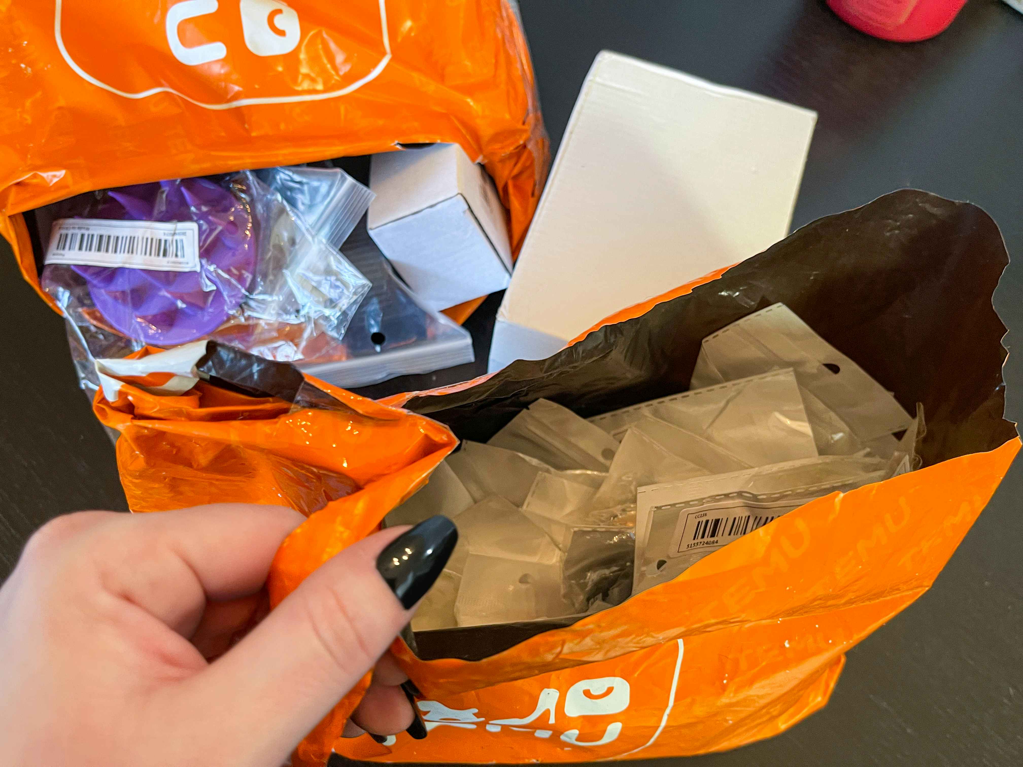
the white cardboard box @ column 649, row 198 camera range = 34.9 cm.
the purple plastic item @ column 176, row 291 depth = 32.3 cm.
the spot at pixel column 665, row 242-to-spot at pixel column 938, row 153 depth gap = 6.3 cm.
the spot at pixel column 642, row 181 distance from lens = 35.1 cm.
